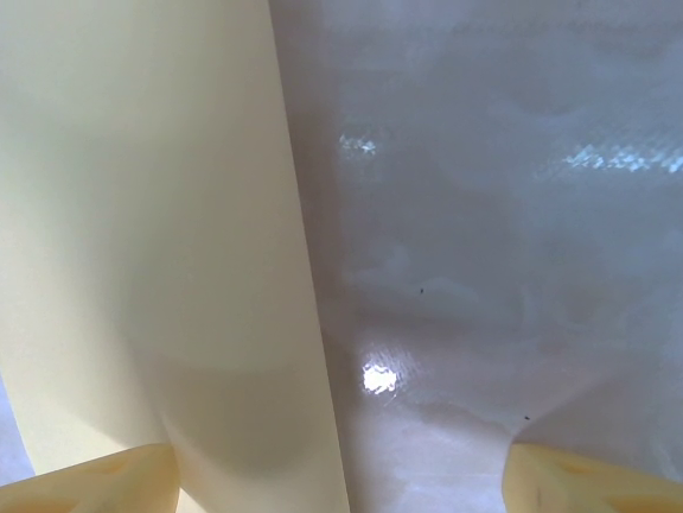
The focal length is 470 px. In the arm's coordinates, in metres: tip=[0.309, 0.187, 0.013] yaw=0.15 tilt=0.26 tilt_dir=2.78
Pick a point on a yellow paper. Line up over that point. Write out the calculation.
Yellow paper: pixel (132, 240)
Spot straight below the gripper: (347, 451)
Gap right in the image ≈ -0.039 m
Gap up in the image ≈ 0.044 m
Image right, in the arm's axes = (cos(yaw), sin(yaw)) = (cos(0.15), sin(0.15)) = (0.989, 0.149)
Image up, in the arm's axes = (-sin(yaw), cos(yaw)) = (-0.149, 0.989)
Move = gap right × image right + gap up × image up = -0.039 × (0.989, 0.149) + 0.044 × (-0.149, 0.989) = (-0.045, 0.038) m
Target = tip + move = (0.309, 0.187) + (-0.045, 0.038) = (0.264, 0.225) m
Distance to move = √((-0.045)² + 0.038²) = 0.059 m
Lined up before the move (within 0.02 m)? 0.059 ≥ 0.02, so no
